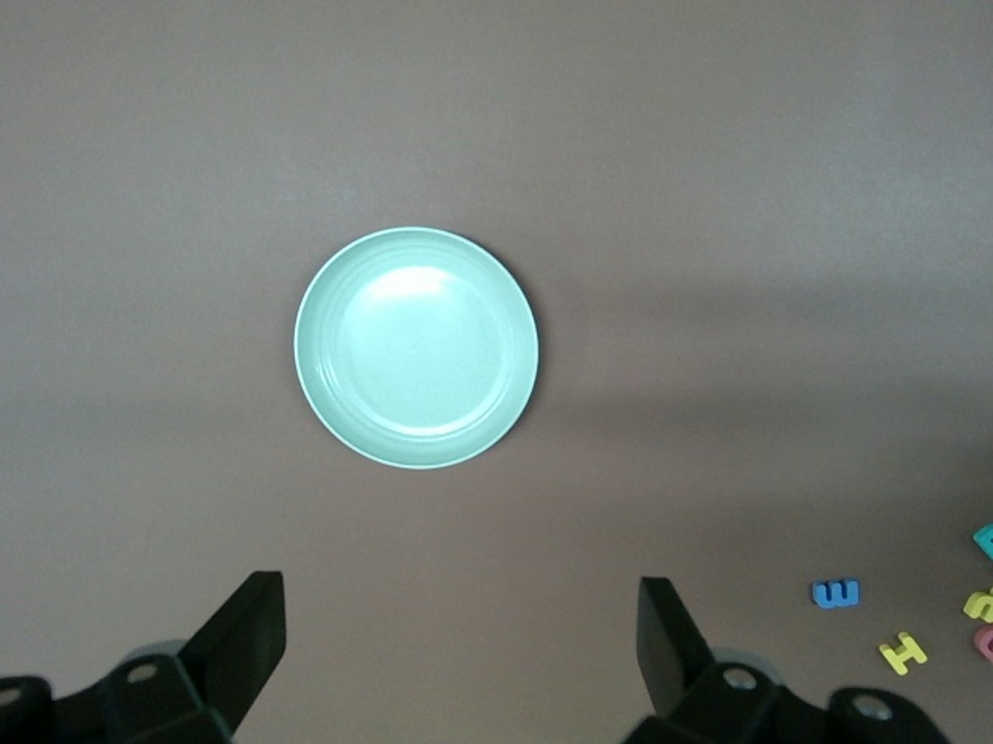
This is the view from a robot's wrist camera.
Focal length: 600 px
To grasp the plate seen at (415, 340), the jaws have to slide left.
Ignoring sideways offset, the plate seen at (415, 340) is ahead of the fingertips along the approach axis by 35.1 centimetres.
In the tool frame, the plate seen at (415, 340)'s up/down displacement from the approach line is 6.4 centimetres up.
